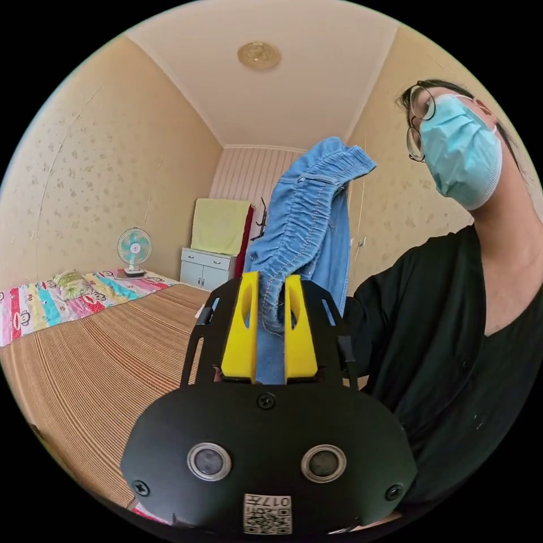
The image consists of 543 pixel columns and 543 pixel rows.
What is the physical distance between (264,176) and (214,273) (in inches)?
87.43

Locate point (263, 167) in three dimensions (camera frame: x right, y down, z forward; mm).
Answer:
(-216, -2339, 2910)

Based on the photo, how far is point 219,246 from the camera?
285.7 centimetres

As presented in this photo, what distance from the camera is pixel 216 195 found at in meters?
3.056

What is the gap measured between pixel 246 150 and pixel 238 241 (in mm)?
2188

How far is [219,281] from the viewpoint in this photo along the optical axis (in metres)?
2.788

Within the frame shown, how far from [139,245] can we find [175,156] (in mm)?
1590

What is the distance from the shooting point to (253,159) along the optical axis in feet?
9.486

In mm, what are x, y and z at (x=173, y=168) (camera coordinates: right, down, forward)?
(-1601, -1756, 1886)

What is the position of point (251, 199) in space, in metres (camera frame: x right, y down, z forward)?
(-0.452, -1.601, 3.024)

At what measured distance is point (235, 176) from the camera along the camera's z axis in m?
2.976

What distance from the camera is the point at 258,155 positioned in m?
2.871

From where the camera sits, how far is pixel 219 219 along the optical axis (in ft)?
9.142

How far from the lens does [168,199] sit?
2.062 metres

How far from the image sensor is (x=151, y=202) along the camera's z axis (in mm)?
1745
